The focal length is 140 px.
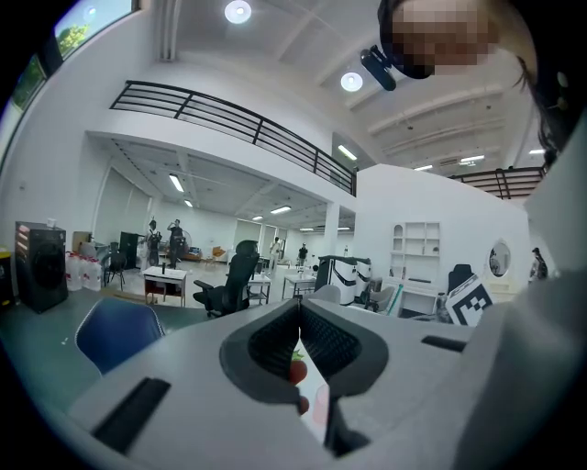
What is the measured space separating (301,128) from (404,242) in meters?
3.383

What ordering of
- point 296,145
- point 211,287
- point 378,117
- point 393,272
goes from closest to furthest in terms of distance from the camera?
point 211,287 < point 393,272 < point 296,145 < point 378,117

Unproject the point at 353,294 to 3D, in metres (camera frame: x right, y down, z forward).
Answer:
(1.029, 1.087, 2.239)

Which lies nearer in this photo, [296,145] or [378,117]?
[296,145]

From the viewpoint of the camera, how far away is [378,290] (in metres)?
2.237

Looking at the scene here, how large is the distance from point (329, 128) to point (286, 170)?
97.36 inches

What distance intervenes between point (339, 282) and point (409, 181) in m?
2.611

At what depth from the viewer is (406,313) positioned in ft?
6.678

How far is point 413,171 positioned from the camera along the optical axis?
7.677 ft

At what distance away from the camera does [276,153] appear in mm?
2509

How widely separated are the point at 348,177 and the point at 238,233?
4.455 metres

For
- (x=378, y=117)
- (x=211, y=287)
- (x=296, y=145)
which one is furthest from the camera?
(x=378, y=117)

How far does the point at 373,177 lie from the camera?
315.8 cm

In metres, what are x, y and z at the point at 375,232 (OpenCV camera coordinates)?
(1.822, -0.009, 2.902)

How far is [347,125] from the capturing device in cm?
355.2

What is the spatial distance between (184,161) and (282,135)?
198.5 centimetres

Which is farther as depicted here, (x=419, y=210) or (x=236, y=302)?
(x=419, y=210)

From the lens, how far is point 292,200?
3879mm

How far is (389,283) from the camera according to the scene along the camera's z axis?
2091mm

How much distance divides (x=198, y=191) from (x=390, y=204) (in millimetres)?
5201

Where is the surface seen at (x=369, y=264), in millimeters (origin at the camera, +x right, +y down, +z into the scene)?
(1554, 672, 2691)

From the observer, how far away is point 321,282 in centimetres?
240.1
